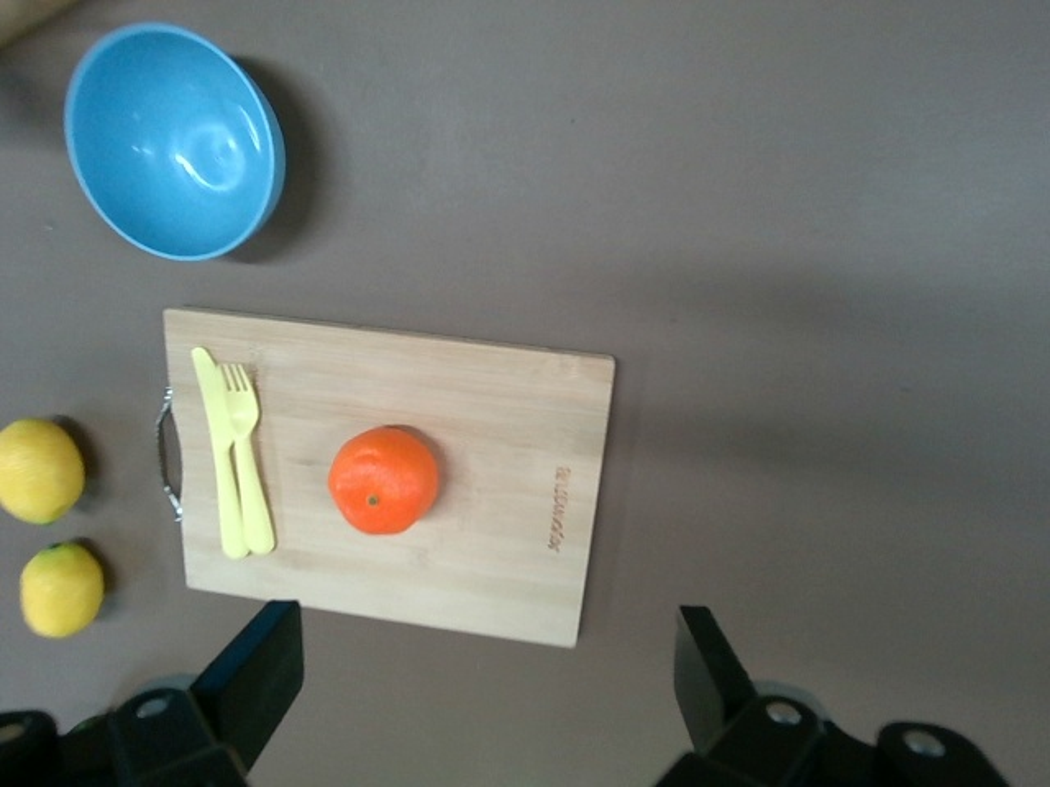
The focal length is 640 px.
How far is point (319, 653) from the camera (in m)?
0.55
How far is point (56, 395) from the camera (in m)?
0.51
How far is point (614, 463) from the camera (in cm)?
47.5
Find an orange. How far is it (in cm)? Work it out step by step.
Position in the image: (384, 471)
Endpoints: (339, 510), (429, 450)
Size in the image = sqrt((429 - 339)^2 + (510 - 450)^2) = 108 px
Real size: about 7.3 cm
Depth = focal length * real size / size in the image = 640 * 7.3 / 108 = 43.3 cm
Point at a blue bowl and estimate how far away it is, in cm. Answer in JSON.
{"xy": [173, 131], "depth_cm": 41.9}
